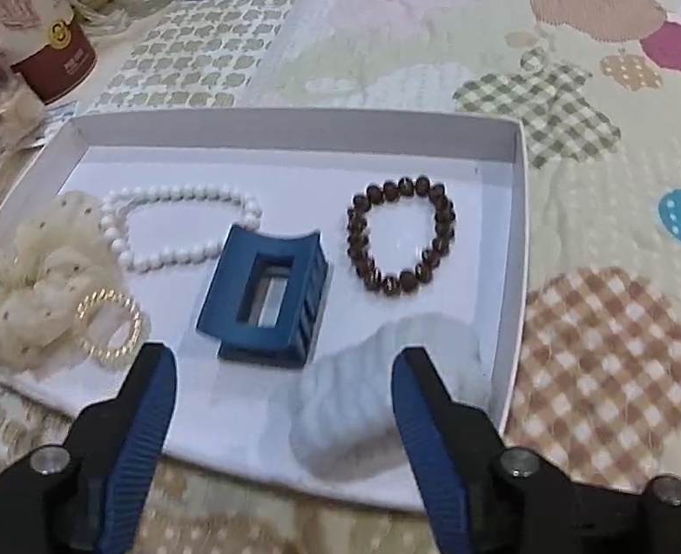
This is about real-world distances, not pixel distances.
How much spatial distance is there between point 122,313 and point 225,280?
71 millimetres

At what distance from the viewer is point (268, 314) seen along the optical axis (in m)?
0.26

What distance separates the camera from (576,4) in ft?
1.26

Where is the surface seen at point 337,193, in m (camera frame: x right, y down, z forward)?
(-0.002, -0.049, 0.313)

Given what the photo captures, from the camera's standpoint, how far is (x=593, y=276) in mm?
253

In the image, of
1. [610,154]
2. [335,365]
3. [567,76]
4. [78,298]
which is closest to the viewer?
[335,365]

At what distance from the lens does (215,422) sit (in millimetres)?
247

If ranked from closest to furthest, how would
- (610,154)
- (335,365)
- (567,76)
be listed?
(335,365) < (610,154) < (567,76)

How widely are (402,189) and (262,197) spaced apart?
0.286ft

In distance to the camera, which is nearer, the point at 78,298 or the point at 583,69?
the point at 78,298

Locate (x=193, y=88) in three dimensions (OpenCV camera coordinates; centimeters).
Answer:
(-12.1, -15.7, 41.3)

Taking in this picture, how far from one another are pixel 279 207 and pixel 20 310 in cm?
16.5

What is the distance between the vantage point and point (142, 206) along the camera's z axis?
1.112 feet

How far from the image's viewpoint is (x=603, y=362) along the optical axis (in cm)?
22.9

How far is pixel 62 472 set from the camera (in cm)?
7.3

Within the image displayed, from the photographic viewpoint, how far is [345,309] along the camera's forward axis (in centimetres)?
26.9

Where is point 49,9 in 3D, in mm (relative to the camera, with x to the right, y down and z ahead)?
(-279, -256, 411)

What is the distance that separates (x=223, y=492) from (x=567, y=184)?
245mm

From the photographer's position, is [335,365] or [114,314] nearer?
[335,365]

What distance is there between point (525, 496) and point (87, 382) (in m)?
0.26

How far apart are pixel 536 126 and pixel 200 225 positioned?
0.22 metres

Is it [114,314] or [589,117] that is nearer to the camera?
[114,314]

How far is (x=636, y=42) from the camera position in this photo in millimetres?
346
